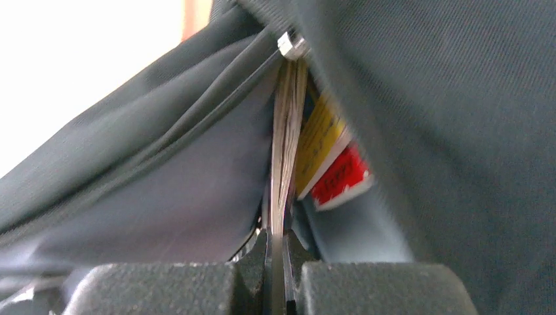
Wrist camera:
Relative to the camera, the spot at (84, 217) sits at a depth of 0.13 m.
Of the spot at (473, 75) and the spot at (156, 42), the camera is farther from the spot at (156, 42).
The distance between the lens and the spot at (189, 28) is 0.39 m.
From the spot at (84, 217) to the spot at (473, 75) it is 0.18 m.
